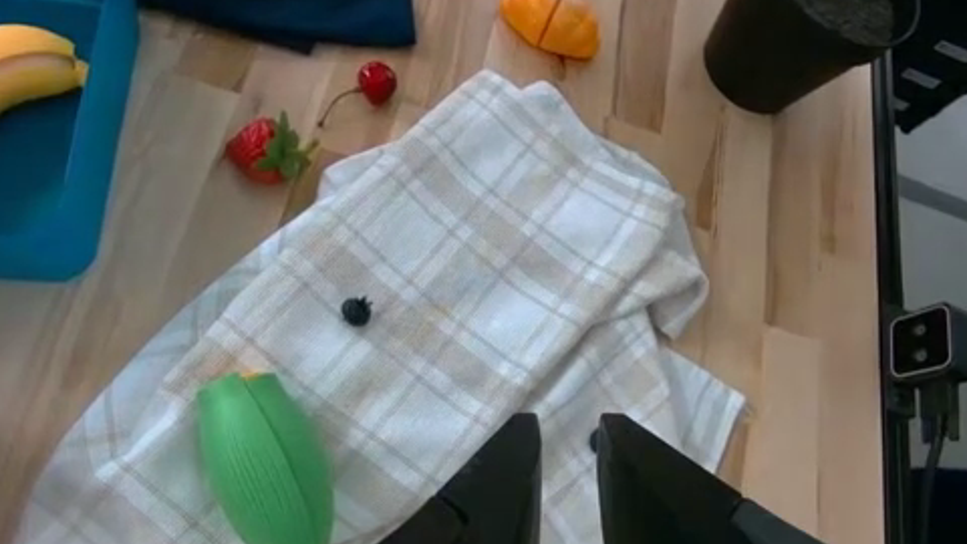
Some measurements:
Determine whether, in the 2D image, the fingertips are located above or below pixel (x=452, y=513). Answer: above
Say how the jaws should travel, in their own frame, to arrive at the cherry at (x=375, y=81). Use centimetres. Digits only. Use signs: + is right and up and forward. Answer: (-9.7, 6.5, 31.9)
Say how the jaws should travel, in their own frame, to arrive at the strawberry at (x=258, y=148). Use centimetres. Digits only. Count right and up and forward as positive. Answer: (-14.9, 3.1, 26.0)
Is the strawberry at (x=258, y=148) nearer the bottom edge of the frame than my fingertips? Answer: no
